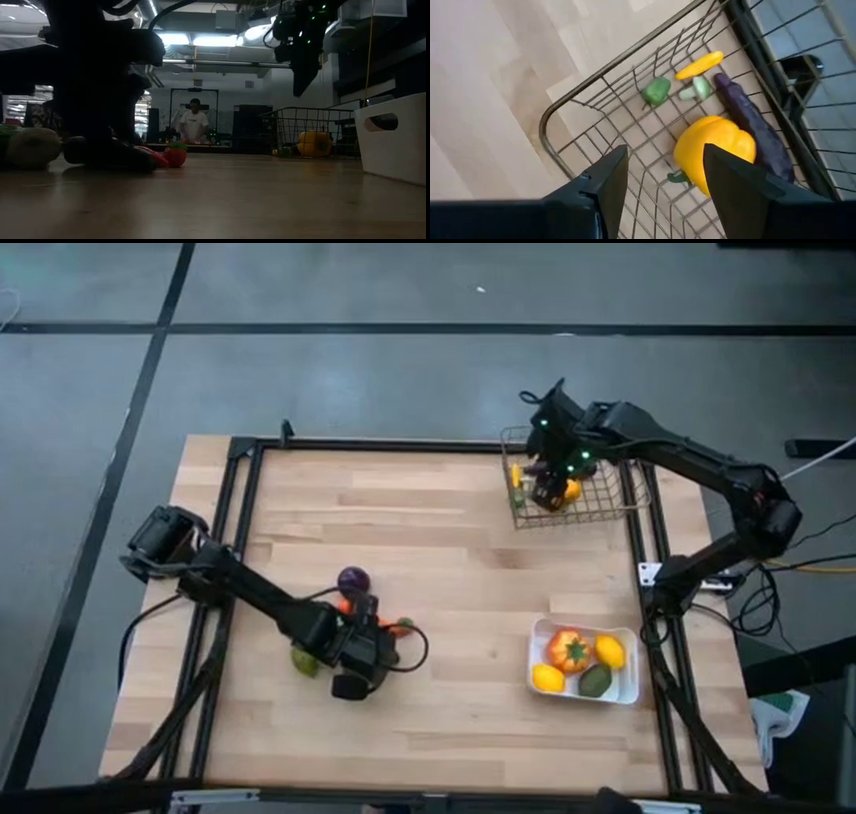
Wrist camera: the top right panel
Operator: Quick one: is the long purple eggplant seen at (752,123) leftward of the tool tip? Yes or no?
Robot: no
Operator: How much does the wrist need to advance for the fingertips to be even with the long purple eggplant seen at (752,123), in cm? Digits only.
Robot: 13.3
